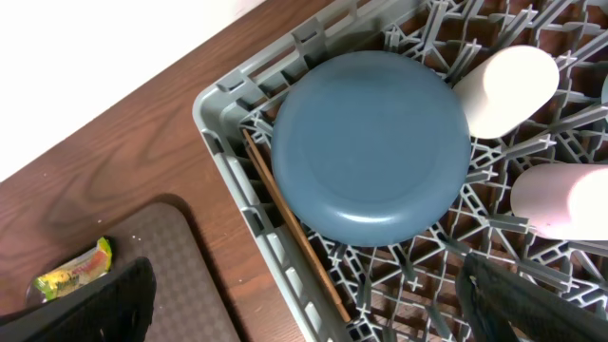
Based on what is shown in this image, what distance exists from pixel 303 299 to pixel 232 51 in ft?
1.117

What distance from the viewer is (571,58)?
1.040 ft

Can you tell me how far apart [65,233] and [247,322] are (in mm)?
322

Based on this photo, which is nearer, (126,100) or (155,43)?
(155,43)

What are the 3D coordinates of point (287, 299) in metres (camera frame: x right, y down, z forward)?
(-0.013, 0.121, 0.286)

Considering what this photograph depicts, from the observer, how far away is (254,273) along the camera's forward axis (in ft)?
1.314

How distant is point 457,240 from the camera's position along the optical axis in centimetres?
33.7

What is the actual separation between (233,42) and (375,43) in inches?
7.84

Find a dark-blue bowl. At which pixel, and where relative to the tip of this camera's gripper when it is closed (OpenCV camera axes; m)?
(370,142), offset (0.062, -0.058, 0.177)

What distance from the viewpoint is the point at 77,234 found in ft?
1.536

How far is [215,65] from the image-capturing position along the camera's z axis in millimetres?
442

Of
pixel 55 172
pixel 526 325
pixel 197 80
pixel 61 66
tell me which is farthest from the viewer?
pixel 55 172

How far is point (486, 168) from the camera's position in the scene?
1.105 feet

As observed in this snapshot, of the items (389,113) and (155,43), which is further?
(155,43)

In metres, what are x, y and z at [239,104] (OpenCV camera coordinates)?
(-0.075, -0.079, 0.378)

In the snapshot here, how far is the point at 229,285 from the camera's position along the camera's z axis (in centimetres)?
40.6

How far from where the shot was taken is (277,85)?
0.386 metres

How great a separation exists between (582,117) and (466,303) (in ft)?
0.963

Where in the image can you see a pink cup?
(560, 200)
